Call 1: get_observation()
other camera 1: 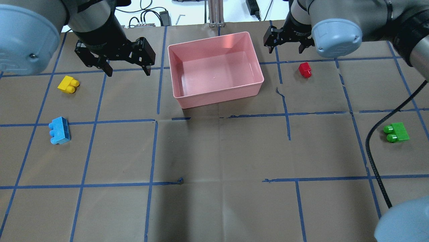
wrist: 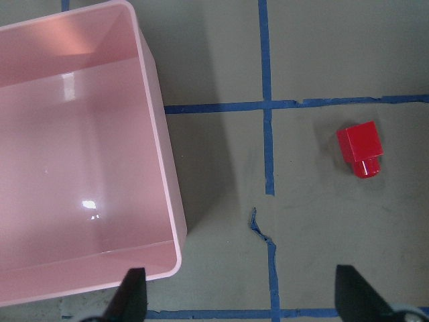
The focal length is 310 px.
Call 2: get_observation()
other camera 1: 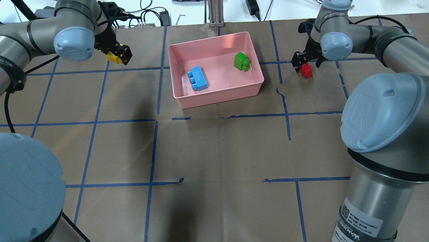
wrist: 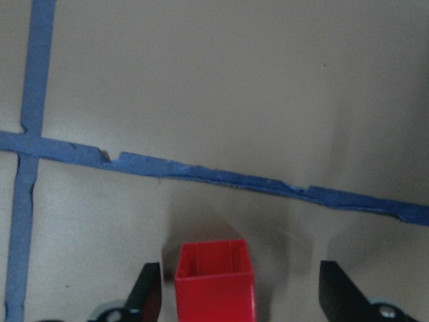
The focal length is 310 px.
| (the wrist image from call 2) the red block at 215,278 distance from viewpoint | 0.12 meters |
